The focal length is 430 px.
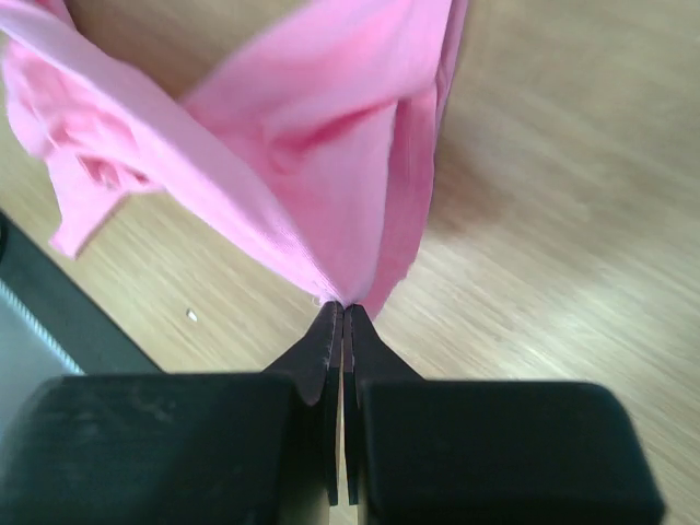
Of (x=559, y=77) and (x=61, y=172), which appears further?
(x=61, y=172)

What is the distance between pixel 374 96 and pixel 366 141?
31mm

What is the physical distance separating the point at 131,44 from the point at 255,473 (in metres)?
0.496

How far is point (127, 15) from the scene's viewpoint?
414mm

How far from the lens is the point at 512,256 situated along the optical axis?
29.1cm

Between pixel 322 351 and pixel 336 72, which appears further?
pixel 336 72

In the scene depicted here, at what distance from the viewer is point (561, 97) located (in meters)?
0.260

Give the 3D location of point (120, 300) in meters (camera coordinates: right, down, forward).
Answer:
(-0.275, 0.046, 0.508)

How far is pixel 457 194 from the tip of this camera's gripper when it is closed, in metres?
0.182

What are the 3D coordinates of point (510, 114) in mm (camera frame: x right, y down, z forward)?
(102, -95, 275)

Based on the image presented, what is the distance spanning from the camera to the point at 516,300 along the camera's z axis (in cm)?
29.6

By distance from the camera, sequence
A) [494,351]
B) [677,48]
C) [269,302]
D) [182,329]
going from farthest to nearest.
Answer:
[182,329]
[269,302]
[494,351]
[677,48]

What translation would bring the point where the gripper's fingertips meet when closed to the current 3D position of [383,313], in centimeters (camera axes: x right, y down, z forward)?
(2.8, 2.3, 19.6)

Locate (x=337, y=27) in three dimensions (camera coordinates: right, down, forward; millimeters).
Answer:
(-10, -168, 304)

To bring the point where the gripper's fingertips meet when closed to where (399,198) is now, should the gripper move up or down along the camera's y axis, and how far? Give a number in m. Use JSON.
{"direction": "up", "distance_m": 0.062}

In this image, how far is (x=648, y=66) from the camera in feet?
0.780

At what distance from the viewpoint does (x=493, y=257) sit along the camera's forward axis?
29.7cm

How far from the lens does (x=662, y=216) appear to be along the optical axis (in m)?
0.248

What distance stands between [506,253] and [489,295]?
0.033 meters

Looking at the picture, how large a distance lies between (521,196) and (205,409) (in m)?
0.282

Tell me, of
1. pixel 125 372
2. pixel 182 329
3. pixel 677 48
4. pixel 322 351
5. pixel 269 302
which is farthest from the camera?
pixel 125 372

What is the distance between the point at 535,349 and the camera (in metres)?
0.296

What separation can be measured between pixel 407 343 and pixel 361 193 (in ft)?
0.421

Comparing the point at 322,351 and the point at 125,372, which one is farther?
the point at 125,372

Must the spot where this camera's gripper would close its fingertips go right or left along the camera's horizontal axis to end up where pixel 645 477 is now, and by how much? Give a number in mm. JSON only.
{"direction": "right", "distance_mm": 24}

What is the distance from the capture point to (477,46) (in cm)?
27.6

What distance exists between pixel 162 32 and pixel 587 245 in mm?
406
